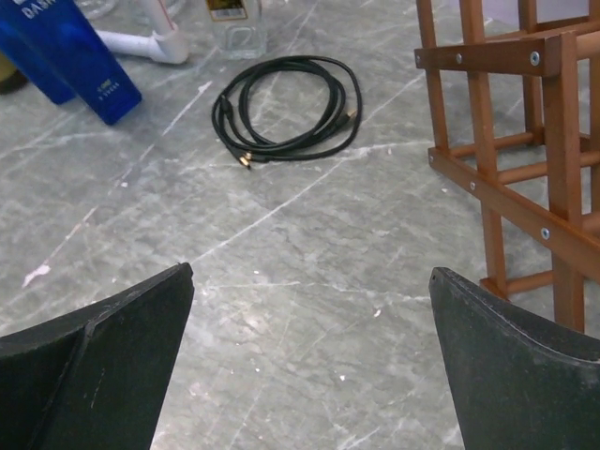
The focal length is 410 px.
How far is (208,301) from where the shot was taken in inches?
16.48

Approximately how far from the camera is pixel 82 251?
465mm

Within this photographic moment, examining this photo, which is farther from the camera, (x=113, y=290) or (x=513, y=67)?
(x=113, y=290)

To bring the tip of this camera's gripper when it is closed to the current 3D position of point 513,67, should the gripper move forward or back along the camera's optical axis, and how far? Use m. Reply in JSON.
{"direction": "forward", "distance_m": 0.087}

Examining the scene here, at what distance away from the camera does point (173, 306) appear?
13.4 centimetres

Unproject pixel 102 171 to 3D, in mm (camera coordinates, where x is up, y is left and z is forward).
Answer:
(66, 239, 508)

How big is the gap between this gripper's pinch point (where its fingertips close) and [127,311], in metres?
0.065

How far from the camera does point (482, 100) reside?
1.013ft

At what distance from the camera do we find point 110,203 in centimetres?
48.6

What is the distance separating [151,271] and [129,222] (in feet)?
0.227

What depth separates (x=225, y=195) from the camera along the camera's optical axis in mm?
468

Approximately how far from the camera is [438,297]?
0.134 meters

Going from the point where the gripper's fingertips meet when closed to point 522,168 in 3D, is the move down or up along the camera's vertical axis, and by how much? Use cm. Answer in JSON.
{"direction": "up", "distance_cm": 6.6}

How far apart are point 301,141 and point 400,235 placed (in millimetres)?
155

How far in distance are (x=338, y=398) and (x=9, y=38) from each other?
495mm

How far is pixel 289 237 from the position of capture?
0.436 m

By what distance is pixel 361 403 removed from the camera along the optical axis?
358mm

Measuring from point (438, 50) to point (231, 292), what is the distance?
0.301 metres

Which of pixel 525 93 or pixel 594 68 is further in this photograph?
pixel 525 93

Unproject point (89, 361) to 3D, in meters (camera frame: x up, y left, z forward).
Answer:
(-0.029, 0.044, 0.088)

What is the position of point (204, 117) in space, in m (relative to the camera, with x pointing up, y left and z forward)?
(0.136, 0.120, 0.522)

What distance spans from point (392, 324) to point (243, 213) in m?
0.199

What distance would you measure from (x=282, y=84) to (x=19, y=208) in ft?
1.156

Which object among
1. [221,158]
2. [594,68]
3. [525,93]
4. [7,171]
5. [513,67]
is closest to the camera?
[513,67]

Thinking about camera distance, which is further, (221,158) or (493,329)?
(221,158)

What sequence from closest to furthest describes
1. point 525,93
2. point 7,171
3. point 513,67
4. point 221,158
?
point 513,67, point 525,93, point 221,158, point 7,171

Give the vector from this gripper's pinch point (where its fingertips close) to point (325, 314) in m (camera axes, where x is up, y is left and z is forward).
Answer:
(-0.069, -0.022, 0.246)
